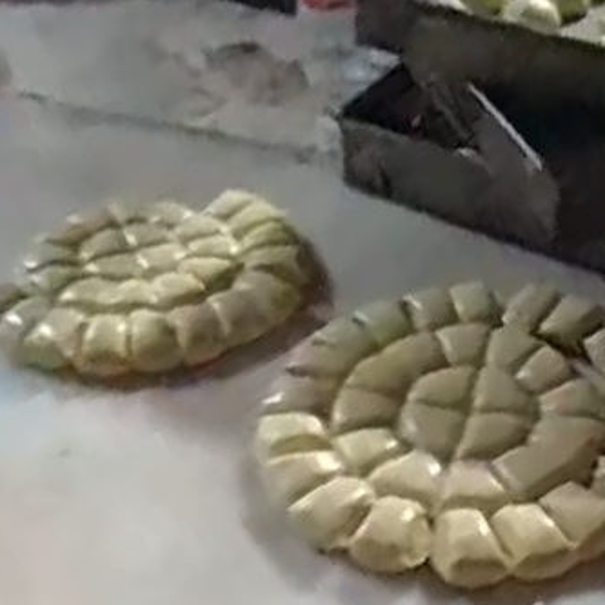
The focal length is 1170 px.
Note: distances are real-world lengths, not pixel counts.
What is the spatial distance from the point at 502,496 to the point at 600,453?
85 mm

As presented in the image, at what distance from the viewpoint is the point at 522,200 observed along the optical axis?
103.3 cm

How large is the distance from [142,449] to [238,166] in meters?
0.411

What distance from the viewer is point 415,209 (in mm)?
1101

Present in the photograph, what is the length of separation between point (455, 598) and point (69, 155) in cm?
66.8

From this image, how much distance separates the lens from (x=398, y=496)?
2.515 ft

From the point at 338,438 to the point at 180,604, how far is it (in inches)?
6.60

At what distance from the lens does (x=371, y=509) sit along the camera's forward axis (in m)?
0.762

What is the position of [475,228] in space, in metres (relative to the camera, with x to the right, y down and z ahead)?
(0.156, -0.067, 1.059)

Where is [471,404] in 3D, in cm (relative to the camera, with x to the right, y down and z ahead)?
(12.4, 7.5, 85.2)

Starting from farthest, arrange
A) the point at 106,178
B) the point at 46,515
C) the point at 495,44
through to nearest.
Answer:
1. the point at 106,178
2. the point at 495,44
3. the point at 46,515

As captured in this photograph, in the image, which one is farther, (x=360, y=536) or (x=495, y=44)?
(x=495, y=44)

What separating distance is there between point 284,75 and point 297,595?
2.340 ft

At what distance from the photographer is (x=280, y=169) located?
3.795ft

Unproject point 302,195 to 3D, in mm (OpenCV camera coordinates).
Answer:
(0, -103, 1152)

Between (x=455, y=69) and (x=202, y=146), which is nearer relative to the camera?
(x=455, y=69)

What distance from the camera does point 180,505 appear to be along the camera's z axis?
31.32 inches

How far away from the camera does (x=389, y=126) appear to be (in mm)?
1093

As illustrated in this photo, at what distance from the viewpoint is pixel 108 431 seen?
33.84 inches

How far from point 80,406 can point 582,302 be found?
1.379 ft

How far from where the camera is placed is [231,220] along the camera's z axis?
41.65 inches

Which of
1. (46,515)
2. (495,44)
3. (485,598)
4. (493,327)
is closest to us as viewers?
(485,598)

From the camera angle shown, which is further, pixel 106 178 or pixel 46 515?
pixel 106 178
